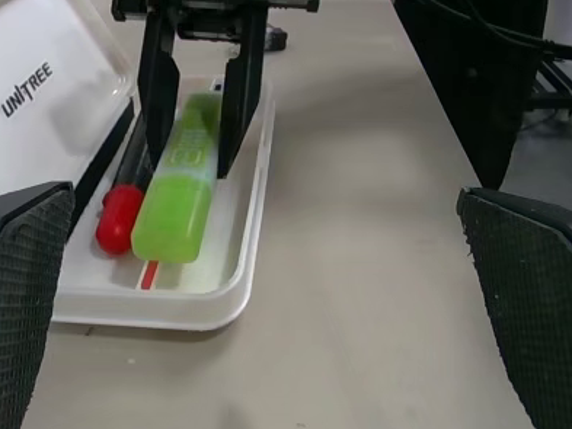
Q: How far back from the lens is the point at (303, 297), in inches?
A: about 8.9 inches
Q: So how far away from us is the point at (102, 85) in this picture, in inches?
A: about 13.0 inches
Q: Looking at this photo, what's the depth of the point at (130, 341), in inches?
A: about 8.2 inches
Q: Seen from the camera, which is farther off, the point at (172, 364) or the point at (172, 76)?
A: the point at (172, 76)
